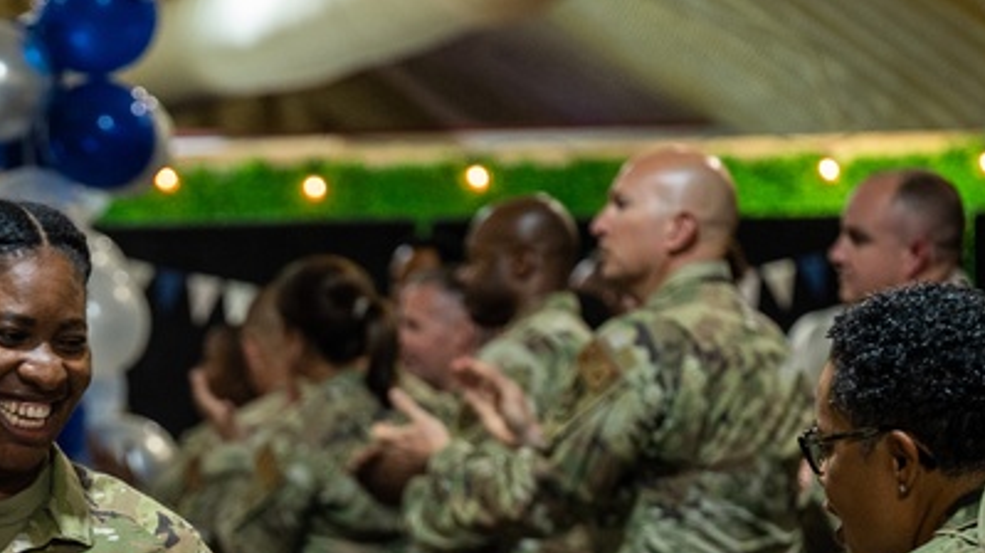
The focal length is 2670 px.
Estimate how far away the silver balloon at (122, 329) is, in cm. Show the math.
Endpoints: (114, 269), (122, 374)
True span ≈ 35.6 cm
Span in the image = √((122 - 114)² + (374 - 269)²) = 105 px
Depth = focal length · true span / span in the image = 2670 · 35.6 / 105 = 905.3 cm
